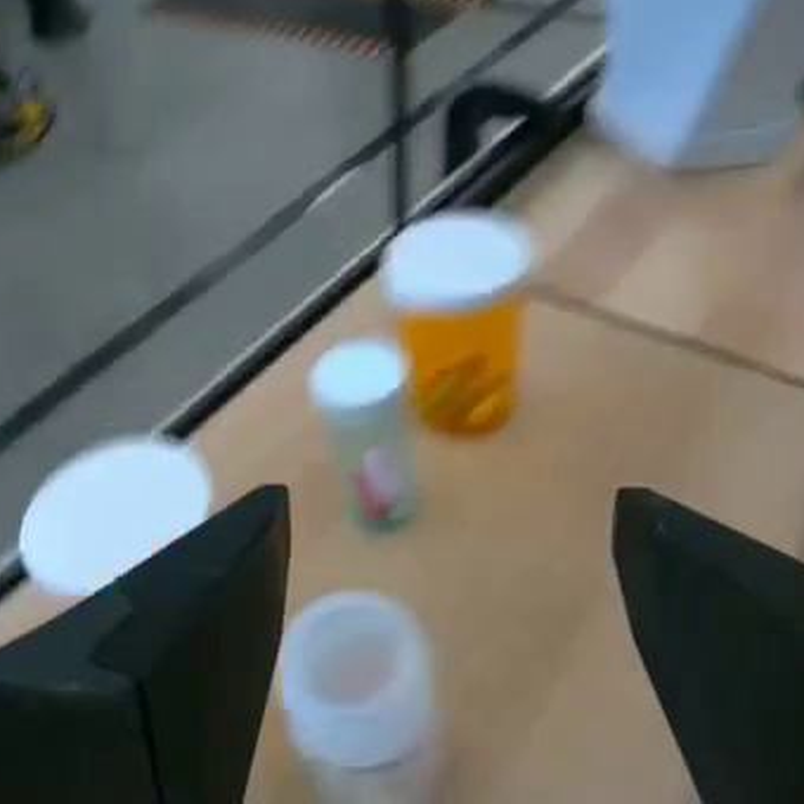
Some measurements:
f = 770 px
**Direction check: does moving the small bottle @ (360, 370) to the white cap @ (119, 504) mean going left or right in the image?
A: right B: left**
B

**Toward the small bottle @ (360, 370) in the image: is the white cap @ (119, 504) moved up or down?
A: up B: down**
A

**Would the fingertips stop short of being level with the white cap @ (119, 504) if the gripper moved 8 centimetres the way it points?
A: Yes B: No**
B

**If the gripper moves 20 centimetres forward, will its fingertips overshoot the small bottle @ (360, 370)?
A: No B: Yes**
B

